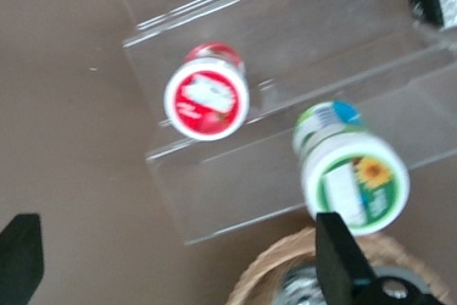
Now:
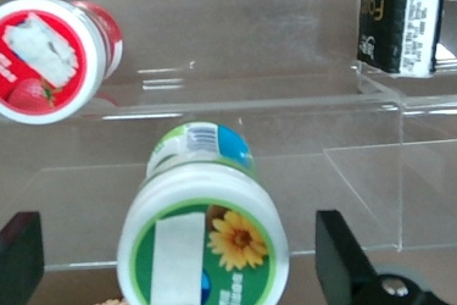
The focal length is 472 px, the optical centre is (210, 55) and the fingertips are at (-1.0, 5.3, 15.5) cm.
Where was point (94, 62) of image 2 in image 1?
[243, 90]
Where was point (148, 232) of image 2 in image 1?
[320, 183]
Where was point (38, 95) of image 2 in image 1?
[215, 121]
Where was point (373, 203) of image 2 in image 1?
[454, 119]
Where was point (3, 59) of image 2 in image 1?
[187, 107]
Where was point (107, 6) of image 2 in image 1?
[222, 40]
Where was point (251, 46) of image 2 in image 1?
[332, 34]
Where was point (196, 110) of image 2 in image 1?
[313, 96]
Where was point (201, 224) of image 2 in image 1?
[348, 170]
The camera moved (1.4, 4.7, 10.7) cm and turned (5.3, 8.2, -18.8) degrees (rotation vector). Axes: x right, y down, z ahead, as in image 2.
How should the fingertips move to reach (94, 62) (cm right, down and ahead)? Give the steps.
Same point in image 1: (243, 90)
Lens distortion: small
Without the rotation = (243, 90) rotated by (-5.3, -8.2, 18.8) degrees = (156, 132)
Parallax in y = 132 - 62 = 70 px
Pixels from centre = 132 - 55 = 77 px
Depth = (focal length * move down - pixels from centre * move ahead) / parallax = (472 * 4.7 - 77 * 10.7) / 70 = (2218.4 - 823.9) / 70 = 1394.5 / 70 = 19.9 cm
Right of the camera = (x - centre x) * depth / focal length = (94 - 210) * 19.9 / 472 = -4.9 cm
Down from the camera = (y - centre y) * depth / focal length = (62 - 55) * 19.9 / 472 = 0.3 cm
From the fingertips = (right, down, depth) - fingertips = (-4.9, 0.3, 19.9) - (-1.0, 5.3, 15.5) = (-3.9, -5.0, 4.4) cm
Between the fingers? no
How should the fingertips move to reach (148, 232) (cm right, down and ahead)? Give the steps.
Same point in image 1: (320, 183)
Lens distortion: small
Without the rotation = (320, 183) rotated by (-5.3, -8.2, 18.8) degrees = (200, 246)
Parallax in x = 200 - 148 = 52 px
Pixels from centre = 200 - 210 = -10 px
Depth = (focal length * move right - pixels from centre * move ahead) / parallax = (472 * 1.4 - (-10) * 10.7) / 52 = (660.8 - (-107)) / 52 = 767.8 / 52 = 14.8 cm
Right of the camera = (x - centre x) * depth / focal length = (148 - 210) * 14.8 / 472 = -1.9 cm
Down from the camera = (y - centre y) * depth / focal length = (232 - 55) * 14.8 / 472 = 5.5 cm
From the fingertips = (right, down, depth) - fingertips = (-1.9, 5.5, 14.8) - (-1.0, 5.3, 15.5) = (-0.9, 0.2, -0.7) cm
Between the fingers? yes
